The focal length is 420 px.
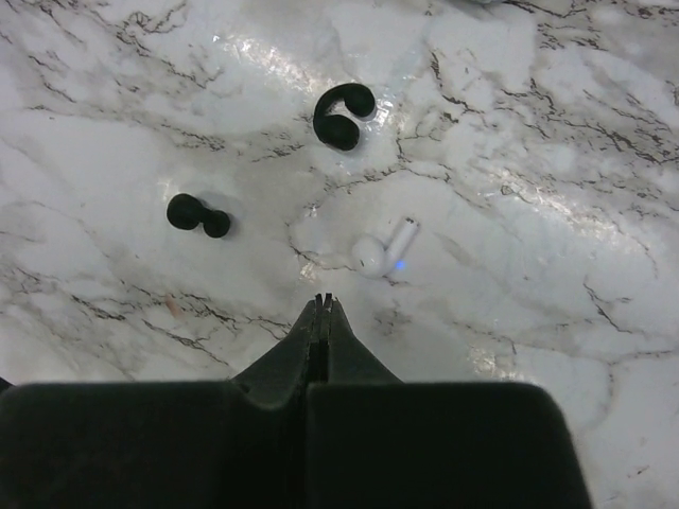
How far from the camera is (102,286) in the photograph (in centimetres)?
20.6

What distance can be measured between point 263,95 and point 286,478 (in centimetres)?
15.7

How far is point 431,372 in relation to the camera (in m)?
0.188

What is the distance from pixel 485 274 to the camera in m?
0.177

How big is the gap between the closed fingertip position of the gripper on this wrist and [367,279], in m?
0.041

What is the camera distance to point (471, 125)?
0.167 metres

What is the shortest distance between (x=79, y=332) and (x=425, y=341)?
17.6 centimetres

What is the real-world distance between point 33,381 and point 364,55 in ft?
0.781

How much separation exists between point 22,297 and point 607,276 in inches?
11.01

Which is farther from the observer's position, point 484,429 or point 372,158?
point 372,158

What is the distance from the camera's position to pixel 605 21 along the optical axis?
6.06 inches

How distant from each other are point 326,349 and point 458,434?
0.070 metres

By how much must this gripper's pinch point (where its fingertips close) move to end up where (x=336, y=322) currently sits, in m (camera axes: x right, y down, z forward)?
(0.004, 0.000, -0.028)

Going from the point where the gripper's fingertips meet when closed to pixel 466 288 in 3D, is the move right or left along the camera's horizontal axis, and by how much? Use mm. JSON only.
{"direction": "right", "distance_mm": 59}

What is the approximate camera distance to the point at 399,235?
0.588 ft

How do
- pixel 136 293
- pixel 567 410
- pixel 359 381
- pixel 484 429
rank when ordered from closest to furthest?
pixel 484 429
pixel 359 381
pixel 567 410
pixel 136 293

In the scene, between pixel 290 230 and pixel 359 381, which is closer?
pixel 359 381

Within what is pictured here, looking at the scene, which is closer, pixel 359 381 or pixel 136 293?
pixel 359 381

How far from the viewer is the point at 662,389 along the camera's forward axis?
0.569 feet

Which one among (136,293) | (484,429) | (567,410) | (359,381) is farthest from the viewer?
(136,293)

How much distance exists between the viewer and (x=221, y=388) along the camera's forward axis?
0.038 m

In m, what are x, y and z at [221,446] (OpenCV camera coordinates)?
(-0.011, 0.017, 0.037)

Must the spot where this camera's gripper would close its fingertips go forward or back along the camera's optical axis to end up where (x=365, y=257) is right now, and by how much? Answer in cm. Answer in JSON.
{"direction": "forward", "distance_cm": 3.4}

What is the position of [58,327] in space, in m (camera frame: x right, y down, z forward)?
(-0.148, 0.037, 0.215)

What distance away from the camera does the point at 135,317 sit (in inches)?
8.13

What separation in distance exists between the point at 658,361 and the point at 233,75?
216mm

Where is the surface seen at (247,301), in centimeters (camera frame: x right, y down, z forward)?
(-4.4, 2.1, 19.6)
